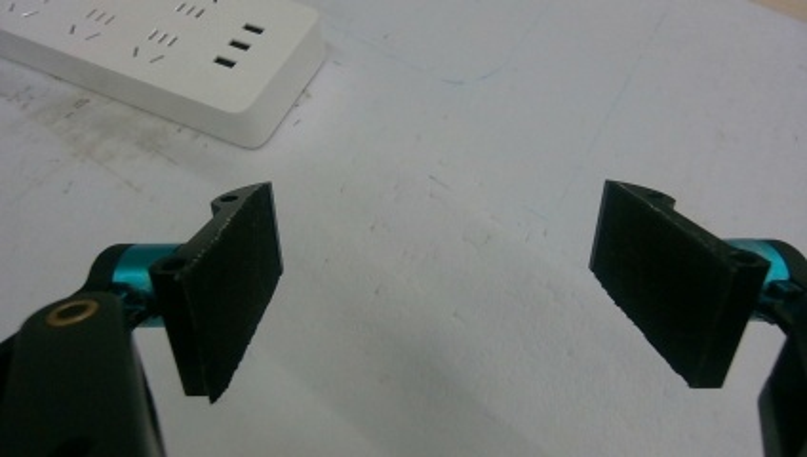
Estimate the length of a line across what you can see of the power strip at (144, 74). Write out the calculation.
True span ≈ 16.0 cm
Opposite edges: (46, 74), (314, 74)
Apparent span = 314 - 46 = 268 px
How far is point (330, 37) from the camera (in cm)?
27.0
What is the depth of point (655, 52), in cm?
27.2
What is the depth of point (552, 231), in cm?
21.0
